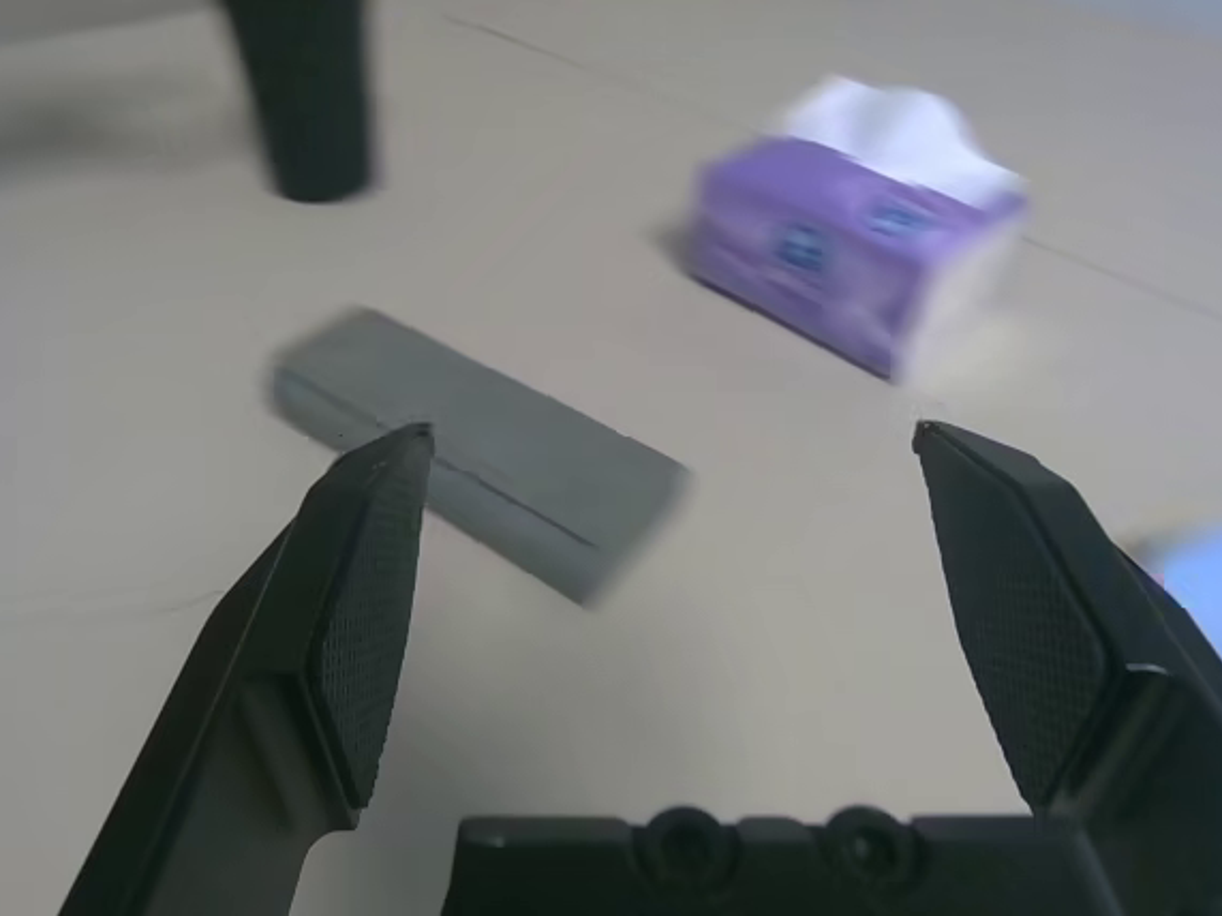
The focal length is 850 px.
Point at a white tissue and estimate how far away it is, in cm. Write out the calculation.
Position in the image: (904, 133)
Edge pixels: (808, 94), (1019, 179)
Size in the image = sqrt((1019 - 808)^2 + (179 - 94)^2) = 227 px
True size: about 11.1 cm
Depth = focal length * true size / size in the image = 850 * 11.1 / 227 = 41.6 cm
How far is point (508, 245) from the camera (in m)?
0.461
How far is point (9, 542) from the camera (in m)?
0.290
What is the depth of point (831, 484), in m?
0.332
